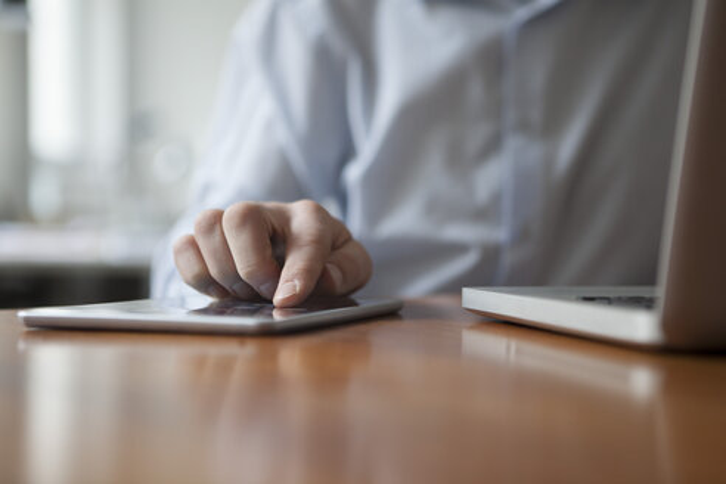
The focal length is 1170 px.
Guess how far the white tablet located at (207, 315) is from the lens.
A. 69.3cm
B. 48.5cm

A. 69.3cm

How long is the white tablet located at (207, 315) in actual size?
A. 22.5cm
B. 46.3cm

A. 22.5cm

